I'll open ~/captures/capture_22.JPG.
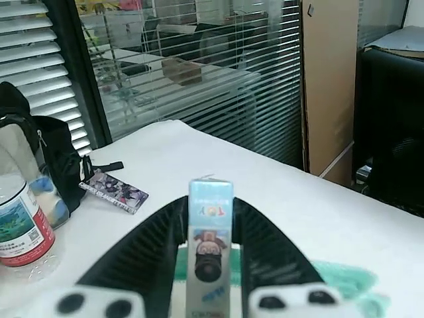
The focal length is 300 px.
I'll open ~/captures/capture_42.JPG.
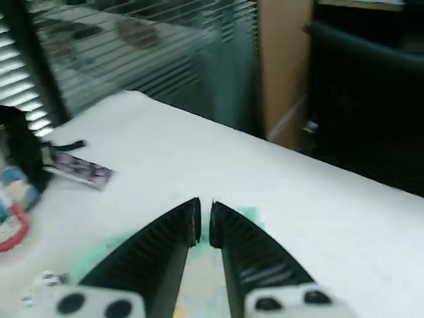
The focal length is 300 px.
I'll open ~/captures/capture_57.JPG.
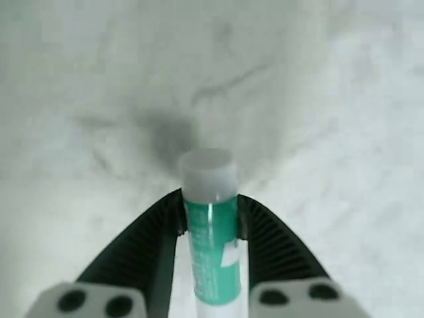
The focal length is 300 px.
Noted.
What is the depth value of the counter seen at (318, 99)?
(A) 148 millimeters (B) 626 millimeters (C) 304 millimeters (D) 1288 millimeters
(A)
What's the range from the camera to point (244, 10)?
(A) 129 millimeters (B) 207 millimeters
(A)
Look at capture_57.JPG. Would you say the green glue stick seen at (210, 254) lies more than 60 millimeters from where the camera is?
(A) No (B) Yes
(B)
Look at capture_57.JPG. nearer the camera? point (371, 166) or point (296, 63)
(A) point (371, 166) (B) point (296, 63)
(B)
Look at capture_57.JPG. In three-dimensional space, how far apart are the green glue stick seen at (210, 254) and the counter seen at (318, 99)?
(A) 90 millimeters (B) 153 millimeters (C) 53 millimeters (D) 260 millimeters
(A)
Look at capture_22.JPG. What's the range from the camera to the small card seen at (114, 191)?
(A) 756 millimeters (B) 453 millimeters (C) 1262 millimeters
(B)
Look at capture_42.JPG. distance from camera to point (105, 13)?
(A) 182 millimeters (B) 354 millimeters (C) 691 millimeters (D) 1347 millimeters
(C)
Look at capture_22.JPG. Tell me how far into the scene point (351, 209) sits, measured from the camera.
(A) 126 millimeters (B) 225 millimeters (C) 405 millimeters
(C)
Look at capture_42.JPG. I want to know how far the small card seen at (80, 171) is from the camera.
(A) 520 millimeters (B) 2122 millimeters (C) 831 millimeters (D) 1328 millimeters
(A)
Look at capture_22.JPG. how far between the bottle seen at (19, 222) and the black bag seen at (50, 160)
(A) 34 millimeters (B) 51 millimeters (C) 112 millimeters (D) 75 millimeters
(C)
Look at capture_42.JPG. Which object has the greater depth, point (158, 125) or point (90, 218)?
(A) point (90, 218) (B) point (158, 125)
(B)
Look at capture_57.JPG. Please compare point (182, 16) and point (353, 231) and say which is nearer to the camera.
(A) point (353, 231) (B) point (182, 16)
(B)
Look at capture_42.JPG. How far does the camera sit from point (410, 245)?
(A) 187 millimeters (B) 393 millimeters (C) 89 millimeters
(B)
